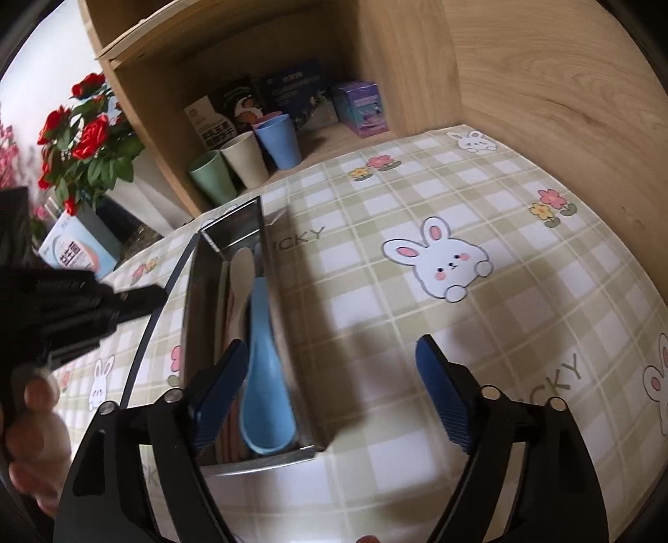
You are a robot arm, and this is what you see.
Question: What depth does the camera see the surface at (283,69) at?
Answer: 48.2 centimetres

Question: quick check: the surface at (269,434) or the surface at (519,139) closer to cam?
Answer: the surface at (269,434)

Question: What's the camera depth reading for the surface at (344,481)?
Answer: 12.5 centimetres

Question: How much distance separates the camera from the surface at (366,341)?
Answer: 18.6 centimetres

Question: The surface at (441,151) or the surface at (327,337): which one is farther away from the camera?
Answer: the surface at (441,151)

